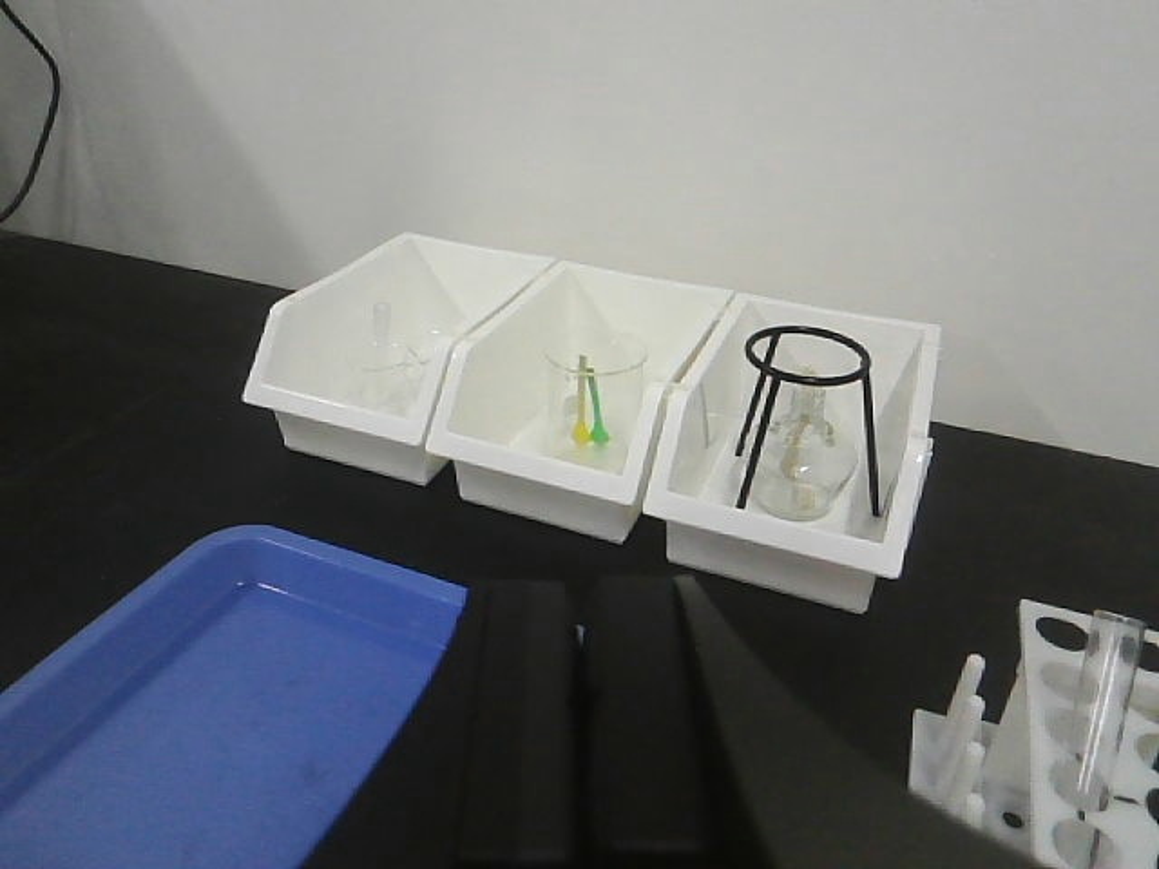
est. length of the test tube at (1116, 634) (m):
0.074
